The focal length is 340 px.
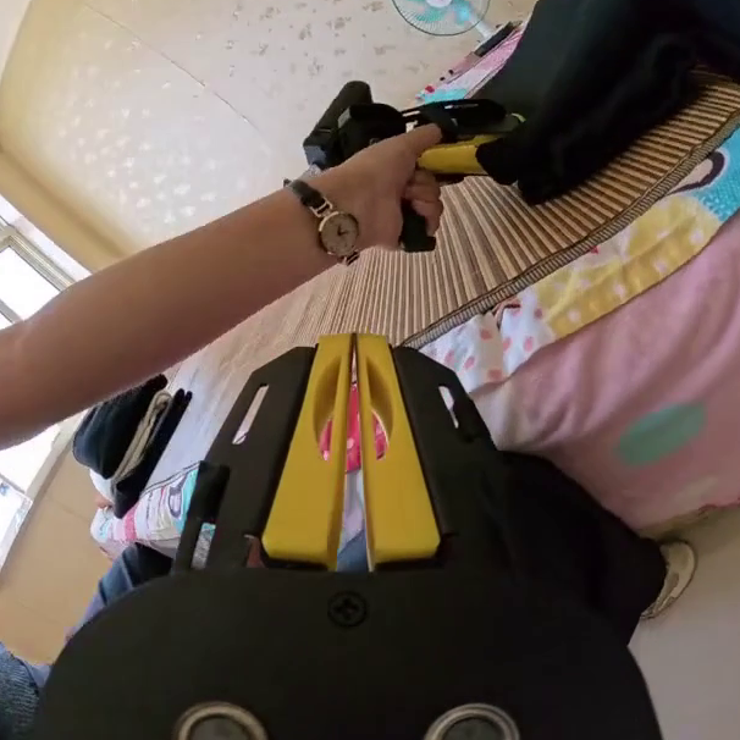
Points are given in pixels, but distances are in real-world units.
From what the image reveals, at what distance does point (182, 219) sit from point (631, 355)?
120.06 inches

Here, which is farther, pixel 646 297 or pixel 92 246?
pixel 92 246

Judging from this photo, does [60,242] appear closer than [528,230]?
No

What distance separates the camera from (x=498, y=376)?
26.7cm

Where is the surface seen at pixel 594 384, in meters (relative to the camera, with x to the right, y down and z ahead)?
(0.172, 0.013, 0.234)

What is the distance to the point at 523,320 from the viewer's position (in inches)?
10.55

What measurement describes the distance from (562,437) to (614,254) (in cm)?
15.2

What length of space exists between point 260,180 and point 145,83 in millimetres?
1190

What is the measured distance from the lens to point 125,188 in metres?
2.169

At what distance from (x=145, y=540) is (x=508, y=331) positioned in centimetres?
98.3

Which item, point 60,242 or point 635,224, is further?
point 60,242

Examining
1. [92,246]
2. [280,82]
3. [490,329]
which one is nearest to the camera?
[490,329]

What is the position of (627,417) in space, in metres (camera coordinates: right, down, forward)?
(0.209, 0.040, 0.237)

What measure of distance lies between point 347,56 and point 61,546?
12.078 ft

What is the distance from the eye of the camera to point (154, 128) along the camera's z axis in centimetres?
183.4

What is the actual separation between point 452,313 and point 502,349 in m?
0.085

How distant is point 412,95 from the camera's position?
5.674ft

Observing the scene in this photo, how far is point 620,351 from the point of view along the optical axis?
0.219m

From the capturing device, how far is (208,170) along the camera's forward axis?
6.917ft

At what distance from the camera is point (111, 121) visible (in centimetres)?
174.4

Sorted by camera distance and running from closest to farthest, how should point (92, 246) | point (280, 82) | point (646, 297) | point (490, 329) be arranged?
point (646, 297), point (490, 329), point (280, 82), point (92, 246)

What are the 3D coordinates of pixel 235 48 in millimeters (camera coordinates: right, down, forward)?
(-817, -2035, 1475)

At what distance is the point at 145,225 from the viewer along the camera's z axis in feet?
7.996
